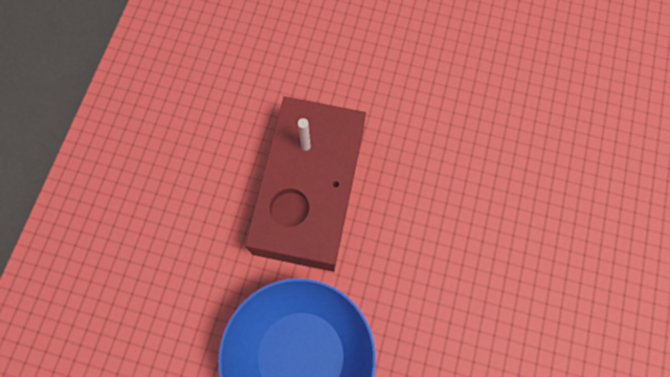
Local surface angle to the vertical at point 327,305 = 31 degrees
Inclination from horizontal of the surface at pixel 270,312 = 55 degrees
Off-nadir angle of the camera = 17 degrees
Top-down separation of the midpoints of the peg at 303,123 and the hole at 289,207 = 1.6 inches
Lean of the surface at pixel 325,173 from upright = 90 degrees
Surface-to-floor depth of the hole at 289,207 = 0.4 inches
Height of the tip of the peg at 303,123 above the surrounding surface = 1.4 inches
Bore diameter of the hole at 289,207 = 0.9 inches
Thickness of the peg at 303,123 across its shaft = 0.2 inches
